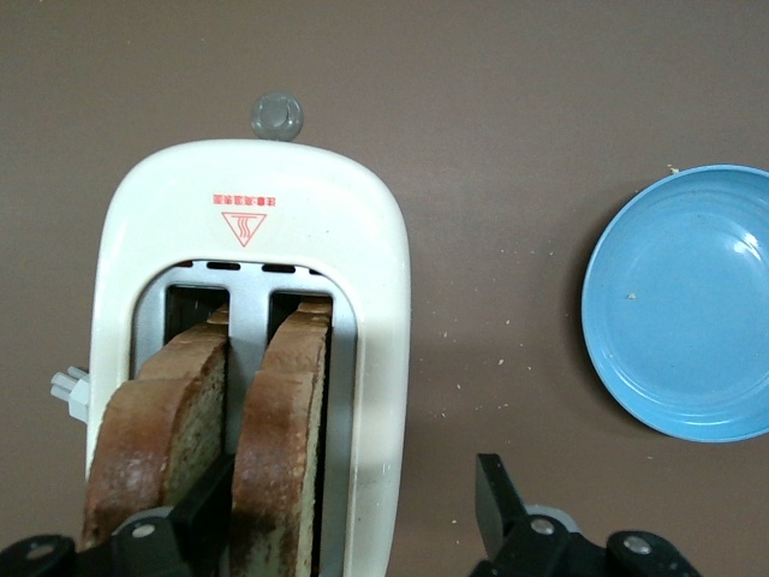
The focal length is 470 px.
**Question:** How big is the gap between the gripper tips and the slices at (164, 420)? Roughly is fine.
**Answer:** roughly 68 millimeters

**Question:** In the image from the wrist camera, what shift lines the gripper up on the blue plate at (685, 302)? Roughly is fine.
**Answer:** right: 233 millimeters, then up: 39 millimeters

**Question:** remaining end effector advance to the blue plate at (685, 302)? Roughly is fine.
**Answer:** roughly 188 millimeters

